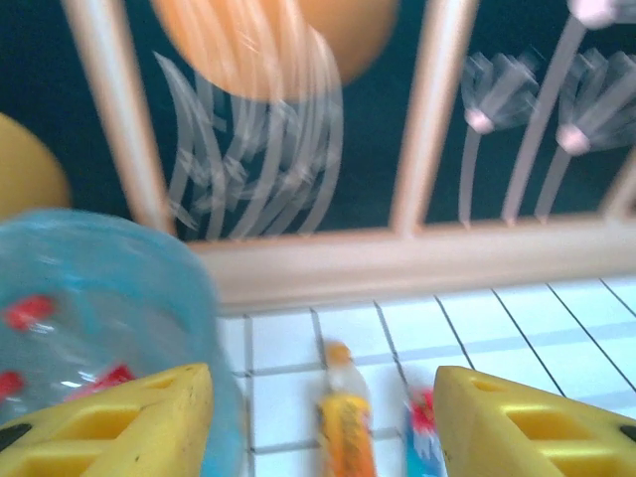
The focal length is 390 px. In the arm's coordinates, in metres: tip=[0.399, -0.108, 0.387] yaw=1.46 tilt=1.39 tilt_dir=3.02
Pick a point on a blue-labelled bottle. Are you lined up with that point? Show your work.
Blue-labelled bottle: pixel (421, 438)
Spot straight below the gripper: below the image
Error right in the image ≈ 0.122 m
Error up in the image ≈ 0.144 m
Image right, in the arm's axes = (cos(yaw), sin(yaw)) = (cos(1.46), sin(1.46)) = (0.111, 0.994)
Image up, in the arm's axes = (-sin(yaw), cos(yaw)) = (-0.994, 0.111)
Move = error right · image right + error up · image up = 0.122 · (0.111, 0.994) + 0.144 · (-0.994, 0.111) = (-0.130, 0.137) m
New position = tip + move = (0.399, -0.108) + (-0.130, 0.137) = (0.269, 0.029) m
Length of the move = √((-0.130)² + 0.137²) = 0.189 m
Lined up (within 0.02 m)? 0.189 ≥ 0.02, so no
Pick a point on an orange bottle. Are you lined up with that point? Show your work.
Orange bottle: pixel (344, 422)
Spot straight below the gripper: below the image
Error right in the image ≈ 0.042 m
Error up in the image ≈ 0.158 m
Image right, in the arm's axes = (cos(yaw), sin(yaw)) = (cos(1.46), sin(1.46)) = (0.111, 0.994)
Image up, in the arm's axes = (-sin(yaw), cos(yaw)) = (-0.994, 0.111)
Move = error right · image right + error up · image up = 0.042 · (0.111, 0.994) + 0.158 · (-0.994, 0.111) = (-0.152, 0.059) m
New position = tip + move = (0.399, -0.108) + (-0.152, 0.059) = (0.247, -0.049) m
Length of the move = √((-0.152)² + 0.059²) = 0.163 m
Lined up (within 0.02 m)? 0.163 ≥ 0.02, so no
